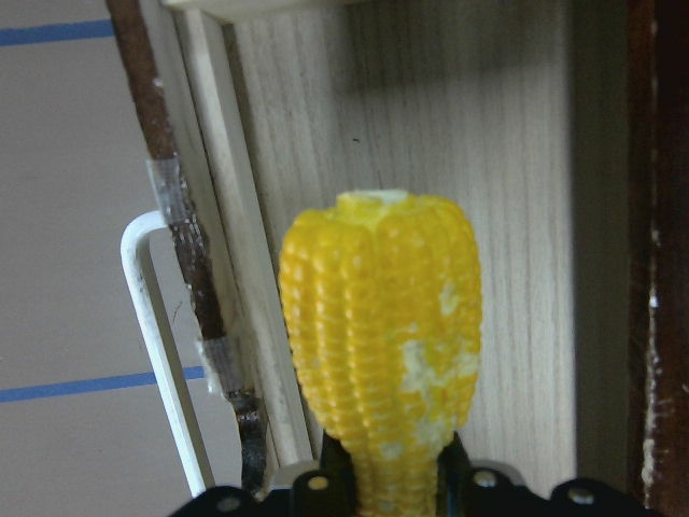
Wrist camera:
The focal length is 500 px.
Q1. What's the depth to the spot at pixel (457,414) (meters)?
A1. 0.128

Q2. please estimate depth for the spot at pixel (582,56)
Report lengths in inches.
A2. 8.2

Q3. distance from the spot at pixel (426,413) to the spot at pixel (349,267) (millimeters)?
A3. 43

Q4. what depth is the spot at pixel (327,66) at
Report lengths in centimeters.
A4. 21.2

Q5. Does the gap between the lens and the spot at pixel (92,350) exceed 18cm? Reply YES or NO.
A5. YES.

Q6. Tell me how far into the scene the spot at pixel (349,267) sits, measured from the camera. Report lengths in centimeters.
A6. 10.9

